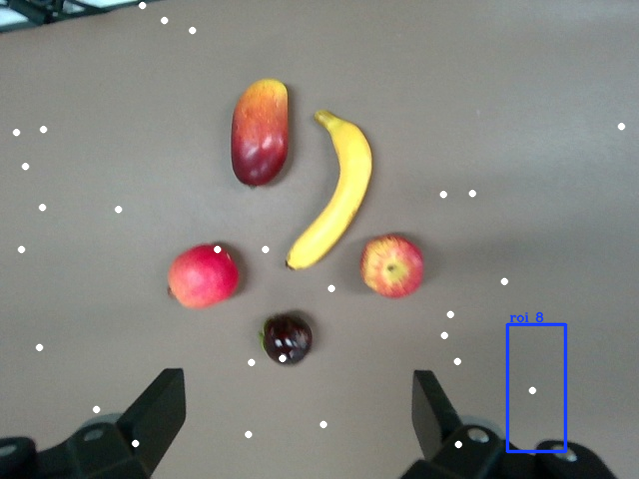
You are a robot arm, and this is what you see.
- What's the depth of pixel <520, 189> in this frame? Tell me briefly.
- The depth is 18 inches.
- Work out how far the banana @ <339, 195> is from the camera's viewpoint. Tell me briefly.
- I'd estimate 17 inches.
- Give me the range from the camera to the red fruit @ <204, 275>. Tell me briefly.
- I'd say 17 inches.
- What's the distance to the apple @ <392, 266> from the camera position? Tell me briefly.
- 16 inches.
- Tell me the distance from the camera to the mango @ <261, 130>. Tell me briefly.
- 17 inches or so.
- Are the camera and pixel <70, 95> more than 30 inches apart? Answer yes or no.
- No
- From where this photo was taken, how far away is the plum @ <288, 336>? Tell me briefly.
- Roughly 18 inches from the viewpoint.
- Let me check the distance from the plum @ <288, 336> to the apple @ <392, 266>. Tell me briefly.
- Best guess: 6 inches.
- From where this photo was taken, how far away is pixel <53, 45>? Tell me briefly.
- It's roughly 19 inches from the lens.
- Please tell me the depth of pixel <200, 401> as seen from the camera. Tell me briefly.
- Roughly 21 inches.
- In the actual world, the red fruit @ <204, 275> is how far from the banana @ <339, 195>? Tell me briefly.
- I'd say 7 inches.
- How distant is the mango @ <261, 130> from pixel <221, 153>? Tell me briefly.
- ~3 inches
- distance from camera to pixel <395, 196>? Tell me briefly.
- The depth is 19 inches.
